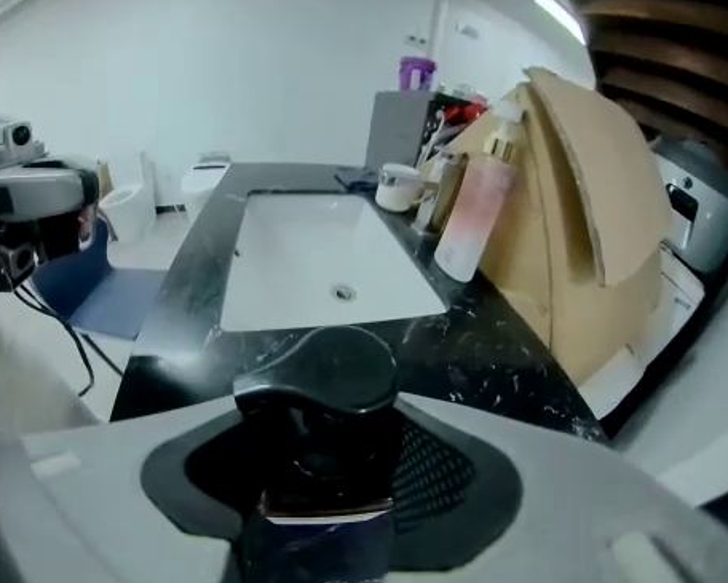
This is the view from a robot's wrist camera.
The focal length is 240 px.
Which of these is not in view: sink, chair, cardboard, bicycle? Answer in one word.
Bicycle

I'd like the distance from the camera to the surface at [538, 133]. (in cm)
About 22.6 cm.

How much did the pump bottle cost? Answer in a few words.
Can't tell from the photo.

Range to the bottle at pixel [474, 216]? (in cm)
About 32.3 cm.

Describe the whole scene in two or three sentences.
A white rectangular basin is set into a dark, marble-patterned counter, with a pink pump bottle and other containers beside it. Folded cardboard stands to the right, and a blue chair and white toilets can be seen to the left. Part of the gripper holding the camera fills the bottom of the view.

